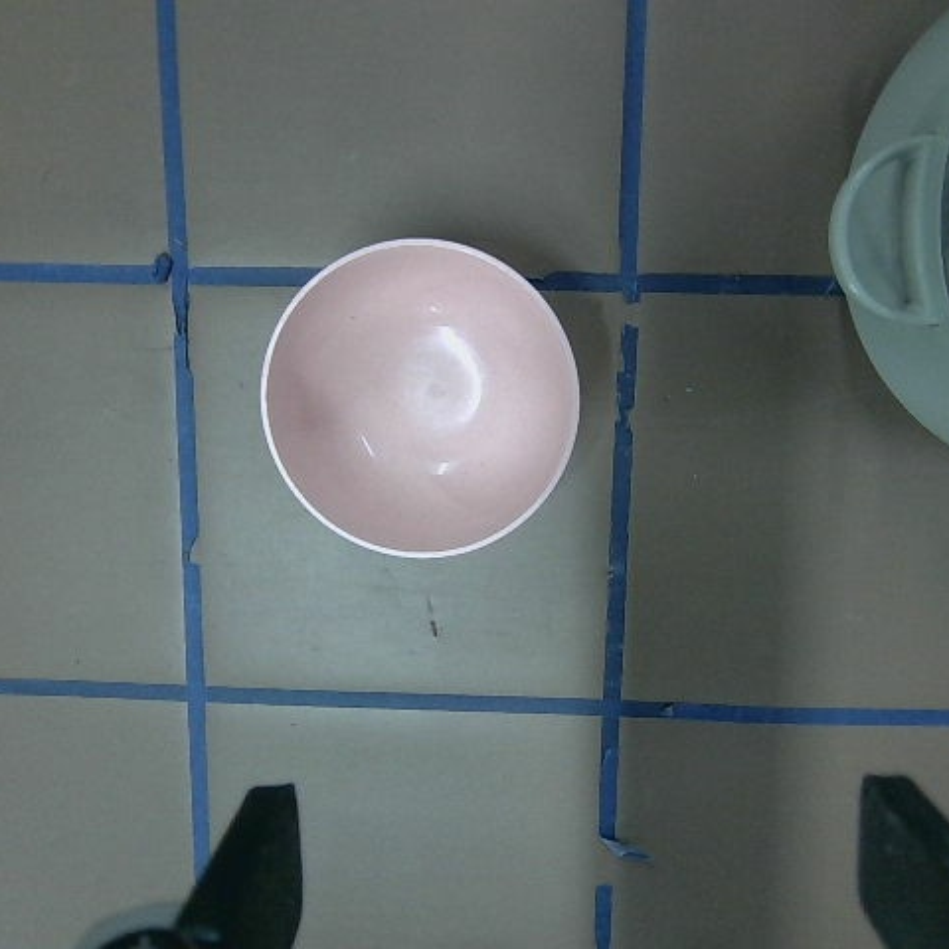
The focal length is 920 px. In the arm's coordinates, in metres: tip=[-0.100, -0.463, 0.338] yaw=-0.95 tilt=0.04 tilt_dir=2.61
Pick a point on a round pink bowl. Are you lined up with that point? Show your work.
Round pink bowl: pixel (420, 390)
Where the gripper would land: (552, 501)
Error right in the image ≈ -0.069 m
Error up in the image ≈ 0.062 m
Image right, in the arm's axes = (cos(yaw), sin(yaw)) = (cos(-0.95), sin(-0.95)) = (0.582, -0.813)
Image up, in the arm's axes = (-sin(yaw), cos(yaw)) = (0.813, 0.582)
Move = error right × image right + error up × image up = -0.069 × (0.582, -0.813) + 0.062 × (0.813, 0.582) = (0.010, 0.092) m
Target = tip + move = (-0.100, -0.463) + (0.010, 0.092) = (-0.090, -0.371) m
Length of the move = √(0.010² + 0.092²) = 0.093 m
Lined up (within 0.02 m)? 0.093 ≥ 0.02, so no
